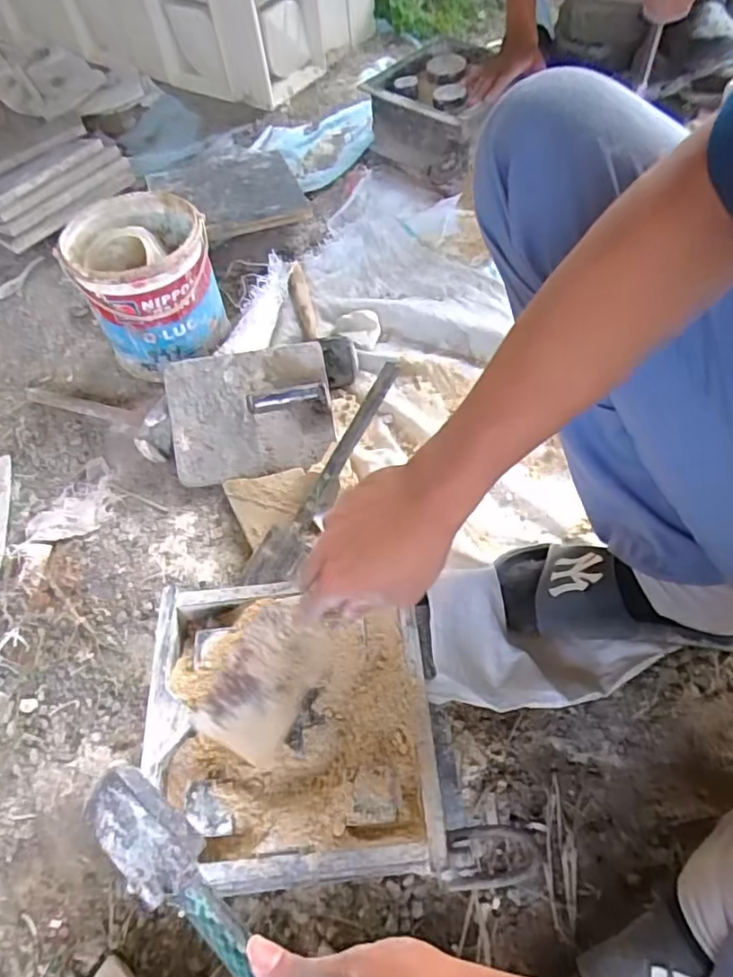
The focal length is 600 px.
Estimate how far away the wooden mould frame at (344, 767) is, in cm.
48.8
